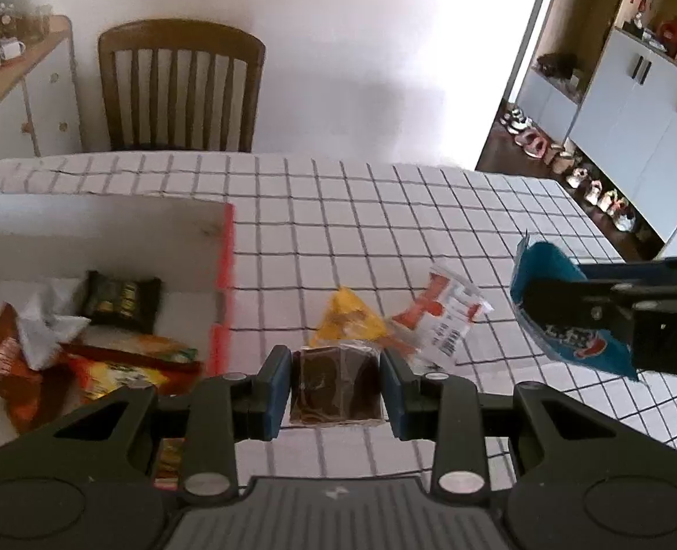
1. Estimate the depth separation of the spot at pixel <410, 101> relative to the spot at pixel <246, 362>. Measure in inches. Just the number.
32.7
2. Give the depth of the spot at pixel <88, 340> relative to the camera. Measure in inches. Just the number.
12.2
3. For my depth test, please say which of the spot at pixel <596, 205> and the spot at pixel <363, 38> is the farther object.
spot at pixel <596, 205>
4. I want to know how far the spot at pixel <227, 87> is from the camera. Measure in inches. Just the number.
37.1
